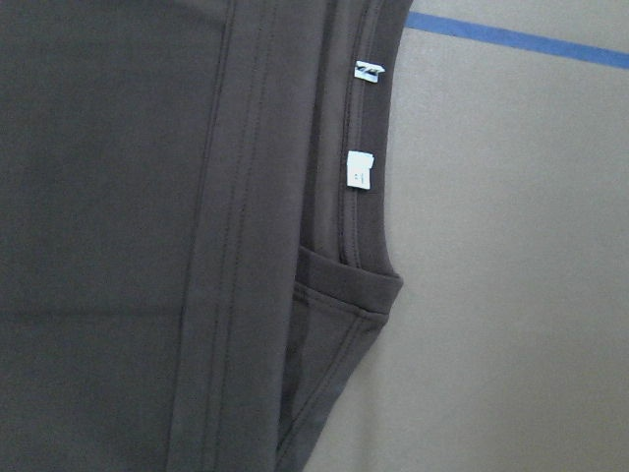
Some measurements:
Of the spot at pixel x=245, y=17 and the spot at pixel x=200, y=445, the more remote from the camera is the spot at pixel x=245, y=17.
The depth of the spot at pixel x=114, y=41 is 222 mm.
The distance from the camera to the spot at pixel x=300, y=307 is 218 mm.
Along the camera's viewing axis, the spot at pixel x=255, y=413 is 204 mm out.
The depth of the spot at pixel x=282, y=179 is 223 mm.
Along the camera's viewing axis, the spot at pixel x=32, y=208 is 205 mm out.
